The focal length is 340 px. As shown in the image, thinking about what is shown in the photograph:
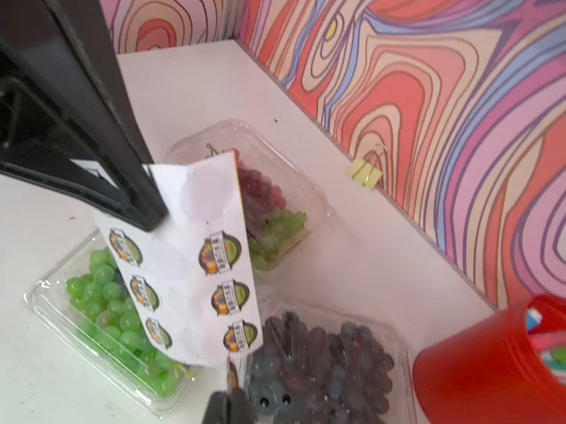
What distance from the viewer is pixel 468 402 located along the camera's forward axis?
0.370m

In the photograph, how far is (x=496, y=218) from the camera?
0.549 metres

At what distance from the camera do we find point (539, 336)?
38.1 cm

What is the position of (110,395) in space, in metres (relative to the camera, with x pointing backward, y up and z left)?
(-0.306, -0.167, 0.169)

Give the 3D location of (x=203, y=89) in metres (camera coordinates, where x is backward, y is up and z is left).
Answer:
(-0.648, 0.225, 0.160)

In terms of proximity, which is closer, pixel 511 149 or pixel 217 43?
pixel 511 149

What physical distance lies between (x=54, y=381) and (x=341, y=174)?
510mm

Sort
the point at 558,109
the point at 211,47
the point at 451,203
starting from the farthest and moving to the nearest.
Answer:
1. the point at 211,47
2. the point at 451,203
3. the point at 558,109

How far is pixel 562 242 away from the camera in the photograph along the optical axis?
500 millimetres

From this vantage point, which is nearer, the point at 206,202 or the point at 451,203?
the point at 206,202

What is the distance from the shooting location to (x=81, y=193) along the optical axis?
0.416 feet

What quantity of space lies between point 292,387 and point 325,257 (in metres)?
0.215

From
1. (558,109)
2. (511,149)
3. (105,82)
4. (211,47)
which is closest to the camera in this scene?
(105,82)

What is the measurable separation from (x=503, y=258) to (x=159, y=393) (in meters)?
0.516

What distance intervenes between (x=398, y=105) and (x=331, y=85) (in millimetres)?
144

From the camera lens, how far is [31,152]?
0.122 metres

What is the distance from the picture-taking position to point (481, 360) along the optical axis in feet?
1.163

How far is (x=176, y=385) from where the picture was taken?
0.284m

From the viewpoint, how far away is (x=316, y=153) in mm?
640

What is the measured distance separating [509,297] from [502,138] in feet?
0.728

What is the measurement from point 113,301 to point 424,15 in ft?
1.839

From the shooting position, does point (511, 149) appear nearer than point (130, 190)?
No

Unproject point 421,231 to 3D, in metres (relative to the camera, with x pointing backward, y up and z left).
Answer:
(-0.608, -0.030, -0.224)
